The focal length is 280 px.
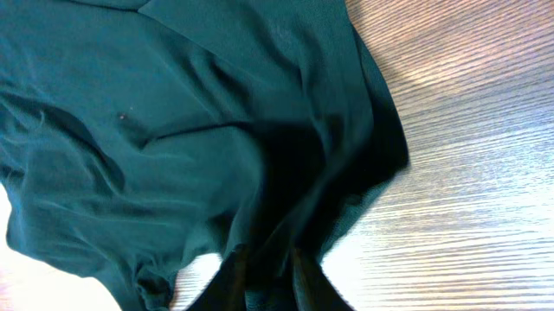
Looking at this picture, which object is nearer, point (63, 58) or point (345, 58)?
point (345, 58)

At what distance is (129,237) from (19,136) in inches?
8.24

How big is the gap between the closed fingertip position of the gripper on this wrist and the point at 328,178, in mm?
164

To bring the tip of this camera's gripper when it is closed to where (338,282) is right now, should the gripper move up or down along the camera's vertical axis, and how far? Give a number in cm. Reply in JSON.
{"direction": "down", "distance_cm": 9.9}

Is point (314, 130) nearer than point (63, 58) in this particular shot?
Yes

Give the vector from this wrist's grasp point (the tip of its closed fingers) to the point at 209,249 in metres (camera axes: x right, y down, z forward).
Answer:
(-0.077, 0.078, 0.238)

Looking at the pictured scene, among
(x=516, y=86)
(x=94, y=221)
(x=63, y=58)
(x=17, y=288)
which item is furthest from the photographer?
(x=17, y=288)

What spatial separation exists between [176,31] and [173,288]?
13.02 inches

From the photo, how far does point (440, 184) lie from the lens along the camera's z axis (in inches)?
8.83

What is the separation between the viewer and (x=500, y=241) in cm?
22.3

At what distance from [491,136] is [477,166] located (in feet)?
0.08

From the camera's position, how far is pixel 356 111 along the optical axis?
0.22m

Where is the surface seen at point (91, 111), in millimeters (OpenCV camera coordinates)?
(-217, -52, 331)

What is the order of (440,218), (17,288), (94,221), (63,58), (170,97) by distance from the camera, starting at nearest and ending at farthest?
1. (440,218)
2. (170,97)
3. (63,58)
4. (94,221)
5. (17,288)

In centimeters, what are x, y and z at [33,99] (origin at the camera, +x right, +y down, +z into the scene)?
(-31.1, -7.1, 35.9)

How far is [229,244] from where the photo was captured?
31.0cm

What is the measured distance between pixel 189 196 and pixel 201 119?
0.312 ft

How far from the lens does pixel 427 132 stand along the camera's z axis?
8.47 inches

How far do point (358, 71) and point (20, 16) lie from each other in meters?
0.38

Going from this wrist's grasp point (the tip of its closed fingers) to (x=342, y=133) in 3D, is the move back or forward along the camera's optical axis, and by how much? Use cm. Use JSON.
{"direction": "forward", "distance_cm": 14.0}

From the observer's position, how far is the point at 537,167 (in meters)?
0.20

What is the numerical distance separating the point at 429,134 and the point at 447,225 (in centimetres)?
8.2

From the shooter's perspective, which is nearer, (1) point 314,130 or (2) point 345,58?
(2) point 345,58

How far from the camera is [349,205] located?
0.828ft

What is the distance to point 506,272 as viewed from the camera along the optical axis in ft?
0.75

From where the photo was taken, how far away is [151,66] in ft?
0.91

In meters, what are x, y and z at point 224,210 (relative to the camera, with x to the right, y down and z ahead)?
(-0.055, 0.062, 0.311)
